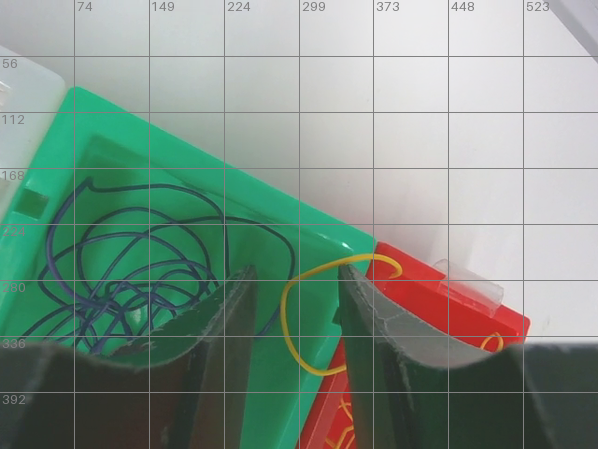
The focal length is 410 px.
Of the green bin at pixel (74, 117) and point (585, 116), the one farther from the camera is point (585, 116).
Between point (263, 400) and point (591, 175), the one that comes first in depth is point (263, 400).
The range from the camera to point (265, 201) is 5.6 inches.
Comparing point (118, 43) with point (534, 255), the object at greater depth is point (534, 255).
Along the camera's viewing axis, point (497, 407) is 1.5 inches out.
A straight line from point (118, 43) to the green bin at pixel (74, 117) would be 3.6 inches long.
